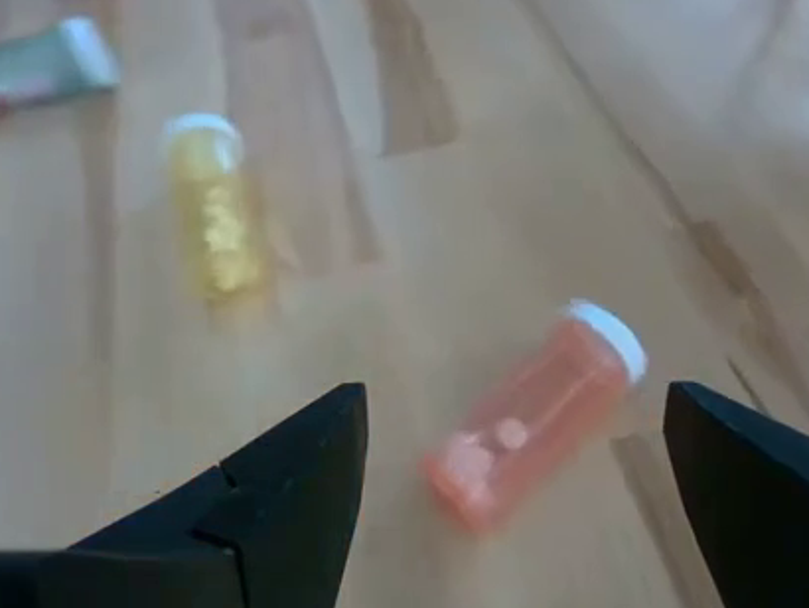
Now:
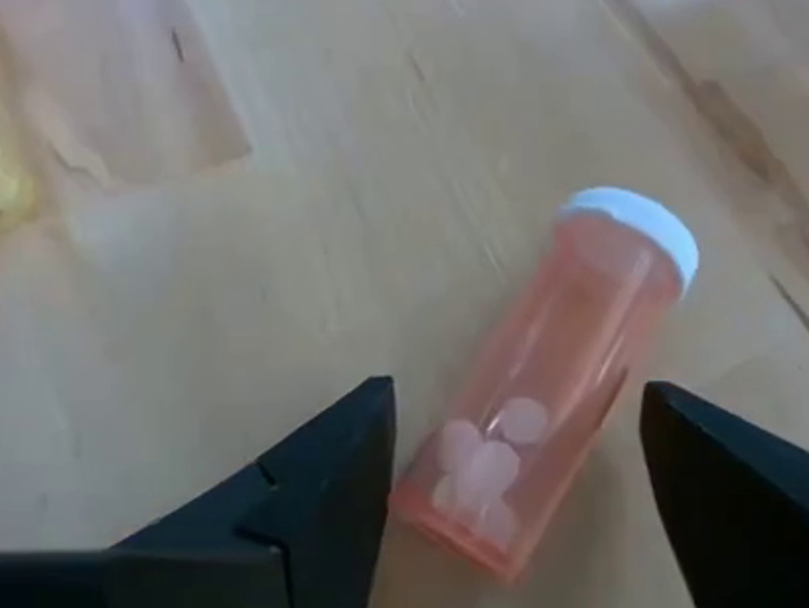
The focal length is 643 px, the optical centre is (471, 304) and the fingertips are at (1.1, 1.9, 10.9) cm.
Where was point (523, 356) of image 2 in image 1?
[515, 393]
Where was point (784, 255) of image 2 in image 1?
[742, 345]
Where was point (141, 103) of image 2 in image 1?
[325, 227]
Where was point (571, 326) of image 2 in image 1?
[555, 381]
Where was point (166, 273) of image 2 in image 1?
[325, 324]
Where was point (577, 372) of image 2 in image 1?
[551, 407]
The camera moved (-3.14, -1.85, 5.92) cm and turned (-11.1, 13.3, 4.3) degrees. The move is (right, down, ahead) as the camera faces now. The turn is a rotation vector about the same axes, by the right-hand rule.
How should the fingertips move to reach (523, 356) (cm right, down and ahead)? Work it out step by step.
In image 1: (515, 393)
Lens distortion: small
Without the rotation = (515, 393) rotated by (11.1, -13.3, -4.3) degrees = (367, 270)
Disparity in x = 367 - 523 = -156 px
Pixels from centre = 367 - 471 = -104 px
Depth = (focal length · move right - pixels from centre · move ahead) / disparity = (643 · (-3.14) - (-104) · 5.92) / (-156) = (-2019.02 - (-615.68)) / (-156) = -1403.34 / (-156) = 9.0 cm
Right of the camera = (x - centre x) · depth / focal length = (523 - 471) · 9.0 / 643 = 0.7 cm
Down from the camera = (y - centre y) · depth / focal length = (356 - 304) · 9.0 / 643 = 0.7 cm
From the fingertips = (right, down, depth) - fingertips = (0.7, 0.7, 9.0) - (1.1, 1.9, 10.9) = (-0.4, -1.2, -1.9) cm
Between the fingers? maybe
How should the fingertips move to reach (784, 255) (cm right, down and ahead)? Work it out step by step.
In image 1: (742, 345)
Lens distortion: small
Without the rotation = (742, 345) rotated by (11.1, -13.3, -4.3) degrees = (578, 207)
Disparity in x = 578 - 784 = -206 px
Pixels from centre = 578 - 471 = 107 px
Depth = (focal length · move right - pixels from centre · move ahead) / disparity = (643 · (-3.14) - 107 · 5.92) / (-206) = (-2019.02 - 633.44) / (-206) = -2652.46 / (-206) = 12.9 cm
Right of the camera = (x - centre x) · depth / focal length = (784 - 471) · 12.9 / 643 = 6.3 cm
Down from the camera = (y - centre y) · depth / focal length = (255 - 304) · 12.9 / 643 = -1.0 cm
From the fingertips = (right, down, depth) - fingertips = (6.3, -1.0, 12.9) - (1.1, 1.9, 10.9) = (5.2, -2.9, 2.0) cm
Between the fingers? no
